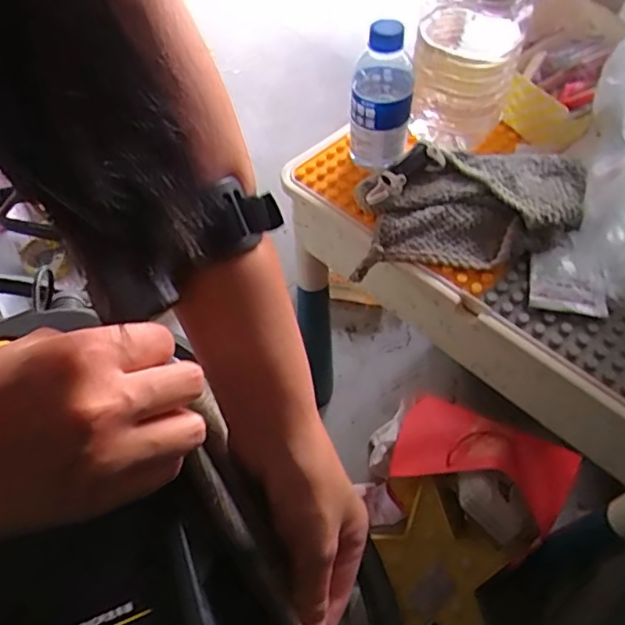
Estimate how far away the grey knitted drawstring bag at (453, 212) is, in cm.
52.6
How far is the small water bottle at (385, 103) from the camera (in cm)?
53.2
